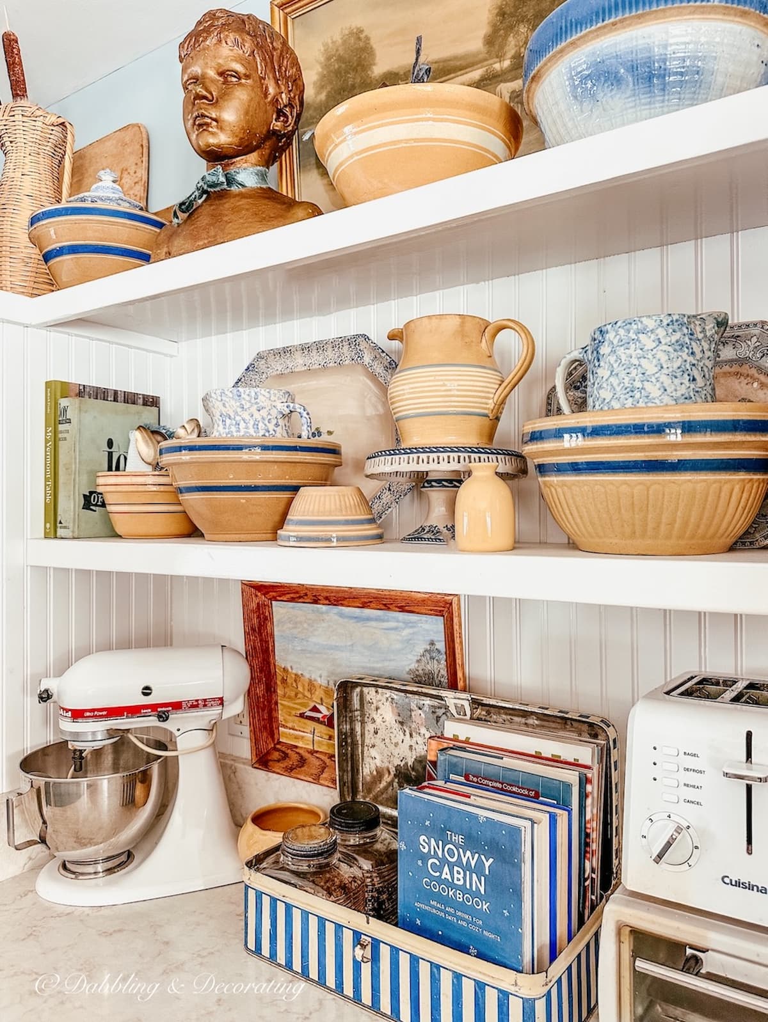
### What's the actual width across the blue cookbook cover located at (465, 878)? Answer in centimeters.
18.8 cm

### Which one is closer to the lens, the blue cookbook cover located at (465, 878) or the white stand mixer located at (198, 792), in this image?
the blue cookbook cover

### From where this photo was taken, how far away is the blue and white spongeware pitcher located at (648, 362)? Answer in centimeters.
121.0 cm

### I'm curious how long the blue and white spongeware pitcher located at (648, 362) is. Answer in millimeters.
190 mm

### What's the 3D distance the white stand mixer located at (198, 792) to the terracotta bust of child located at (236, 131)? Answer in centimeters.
100.6 cm

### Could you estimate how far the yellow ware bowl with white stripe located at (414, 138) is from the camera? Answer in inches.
52.0 in

